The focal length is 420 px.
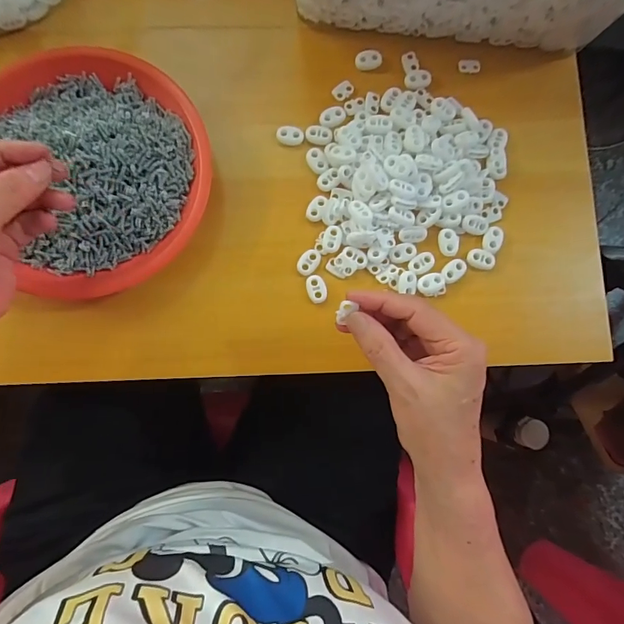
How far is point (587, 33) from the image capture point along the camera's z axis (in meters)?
0.354

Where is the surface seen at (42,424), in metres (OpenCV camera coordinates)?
(-0.265, 0.111, 0.416)

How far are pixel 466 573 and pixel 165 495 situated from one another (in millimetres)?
283

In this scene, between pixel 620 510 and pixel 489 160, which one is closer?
pixel 489 160

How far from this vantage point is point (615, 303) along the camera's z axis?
0.966m

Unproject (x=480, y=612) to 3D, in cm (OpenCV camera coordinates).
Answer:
(11.2, 20.1, 28.1)

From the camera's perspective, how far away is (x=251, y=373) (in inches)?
12.73

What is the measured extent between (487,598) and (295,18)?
0.476m

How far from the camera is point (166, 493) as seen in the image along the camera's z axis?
16.59 inches

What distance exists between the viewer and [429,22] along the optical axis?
348mm

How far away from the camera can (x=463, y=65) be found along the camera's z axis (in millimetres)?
368

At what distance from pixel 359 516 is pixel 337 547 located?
109 millimetres

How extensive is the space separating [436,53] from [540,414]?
0.738m

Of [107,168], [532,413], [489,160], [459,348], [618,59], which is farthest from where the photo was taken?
[618,59]

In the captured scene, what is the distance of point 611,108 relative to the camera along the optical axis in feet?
3.694

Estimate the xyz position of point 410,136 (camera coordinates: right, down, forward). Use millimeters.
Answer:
(79, -141, 340)

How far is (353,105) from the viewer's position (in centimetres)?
35.9

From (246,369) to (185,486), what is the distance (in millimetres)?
189

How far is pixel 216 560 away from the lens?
0.271 metres

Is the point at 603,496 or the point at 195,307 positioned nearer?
the point at 195,307

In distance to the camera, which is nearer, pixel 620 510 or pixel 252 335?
pixel 252 335

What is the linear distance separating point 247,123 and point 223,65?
0.198 ft

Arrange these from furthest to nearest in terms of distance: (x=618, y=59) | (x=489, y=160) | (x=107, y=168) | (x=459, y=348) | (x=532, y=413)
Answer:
(x=618, y=59) > (x=532, y=413) > (x=489, y=160) > (x=107, y=168) > (x=459, y=348)
